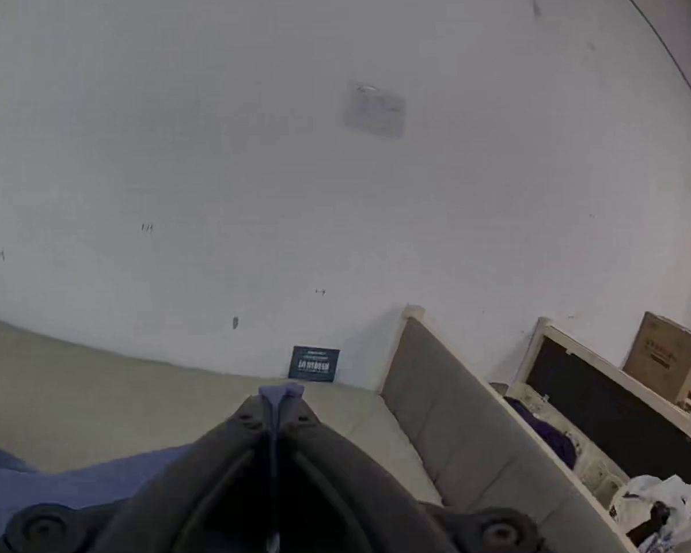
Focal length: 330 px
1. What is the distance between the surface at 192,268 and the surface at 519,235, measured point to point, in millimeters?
1304 millimeters.
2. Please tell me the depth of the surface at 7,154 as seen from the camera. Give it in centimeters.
65.0 centimeters.
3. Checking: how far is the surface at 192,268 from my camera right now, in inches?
38.2 inches.
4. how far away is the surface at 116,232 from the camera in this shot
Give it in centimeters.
86.2 centimeters.
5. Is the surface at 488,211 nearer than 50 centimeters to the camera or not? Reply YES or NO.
NO.
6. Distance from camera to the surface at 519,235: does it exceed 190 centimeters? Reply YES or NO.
NO.
